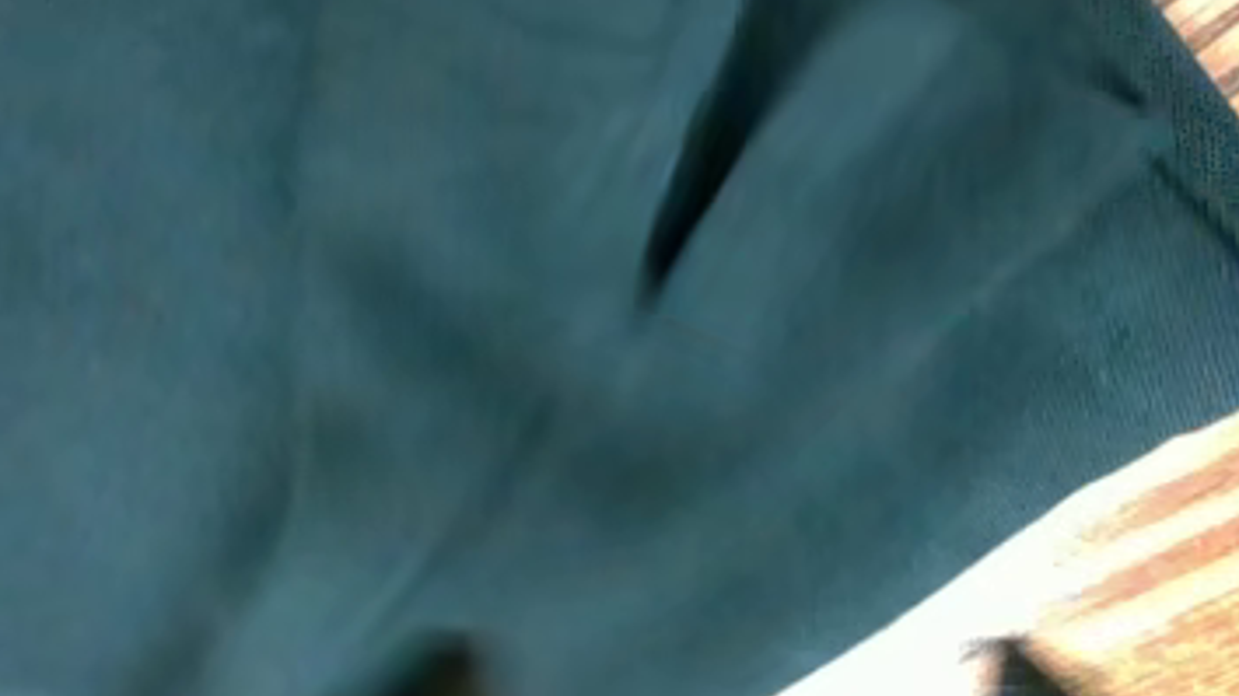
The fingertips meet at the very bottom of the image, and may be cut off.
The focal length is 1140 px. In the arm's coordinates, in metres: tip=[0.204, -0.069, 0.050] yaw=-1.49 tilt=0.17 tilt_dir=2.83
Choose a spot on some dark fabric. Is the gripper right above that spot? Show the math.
Dark fabric: at (502, 197)
Going straight down, the gripper lands at: (768, 274)
Error right in the picture ≈ -0.033 m
Error up in the picture ≈ 0.010 m
Picture right, in the arm's axes = (cos(yaw), sin(yaw)) = (cos(-1.49), sin(-1.49)) = (0.081, -0.997)
Picture up, in the arm's axes = (-sin(yaw), cos(yaw)) = (0.997, 0.081)
Move = error right × picture right + error up × picture up = -0.033 × (0.081, -0.997) + 0.010 × (0.997, 0.081) = (0.007, 0.034) m
Goal = tip + move = (0.204, -0.069) + (0.007, 0.034) = (0.211, -0.035) m
Distance to move = √(0.007² + 0.034²) = 0.035 m
Lined up (within 0.02 m)? 0.035 ≥ 0.02, so no
